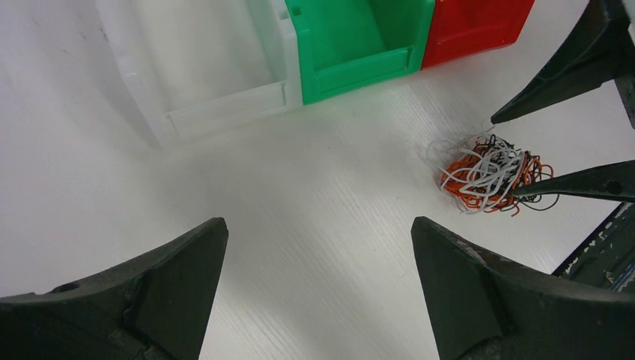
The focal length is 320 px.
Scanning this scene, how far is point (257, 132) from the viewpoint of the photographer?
0.987 ft

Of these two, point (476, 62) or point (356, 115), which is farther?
point (476, 62)

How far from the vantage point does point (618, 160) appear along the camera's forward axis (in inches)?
15.83

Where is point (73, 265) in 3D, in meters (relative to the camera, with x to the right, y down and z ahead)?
(-0.204, 0.069, 0.262)

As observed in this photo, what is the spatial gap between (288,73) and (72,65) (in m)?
0.183

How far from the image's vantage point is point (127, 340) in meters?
0.073

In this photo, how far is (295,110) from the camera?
1.016ft

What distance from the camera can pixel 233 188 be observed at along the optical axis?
0.293 m

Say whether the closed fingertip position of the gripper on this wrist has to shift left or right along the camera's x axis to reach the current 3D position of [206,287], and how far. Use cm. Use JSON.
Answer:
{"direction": "left", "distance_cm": 4.2}

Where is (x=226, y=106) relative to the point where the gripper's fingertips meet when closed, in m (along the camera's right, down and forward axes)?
(-0.074, -0.077, 0.107)

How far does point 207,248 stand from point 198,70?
22.0cm

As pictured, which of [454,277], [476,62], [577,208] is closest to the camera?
[454,277]

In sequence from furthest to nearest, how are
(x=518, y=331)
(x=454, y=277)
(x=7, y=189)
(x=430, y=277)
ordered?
1. (x=7, y=189)
2. (x=430, y=277)
3. (x=454, y=277)
4. (x=518, y=331)

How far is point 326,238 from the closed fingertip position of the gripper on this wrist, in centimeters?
16.6

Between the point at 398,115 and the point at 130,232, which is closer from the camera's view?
the point at 130,232

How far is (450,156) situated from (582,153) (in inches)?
7.27

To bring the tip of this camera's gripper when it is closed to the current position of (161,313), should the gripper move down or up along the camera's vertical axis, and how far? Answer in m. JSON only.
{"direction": "down", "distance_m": 0.018}

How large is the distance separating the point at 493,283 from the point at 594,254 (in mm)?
424

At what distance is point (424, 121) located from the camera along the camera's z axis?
34.1cm

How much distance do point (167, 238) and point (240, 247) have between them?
6.3cm

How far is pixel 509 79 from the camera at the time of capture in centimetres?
36.9

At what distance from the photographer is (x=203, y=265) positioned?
0.387 ft

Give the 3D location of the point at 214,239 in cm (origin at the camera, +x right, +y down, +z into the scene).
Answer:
(-4.4, 2.4, 13.0)

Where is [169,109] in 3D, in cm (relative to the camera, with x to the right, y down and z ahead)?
(-13.5, -6.3, 28.3)

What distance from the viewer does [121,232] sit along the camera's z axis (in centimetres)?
27.1

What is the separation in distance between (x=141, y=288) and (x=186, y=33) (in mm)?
276

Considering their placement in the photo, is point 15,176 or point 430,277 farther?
point 15,176
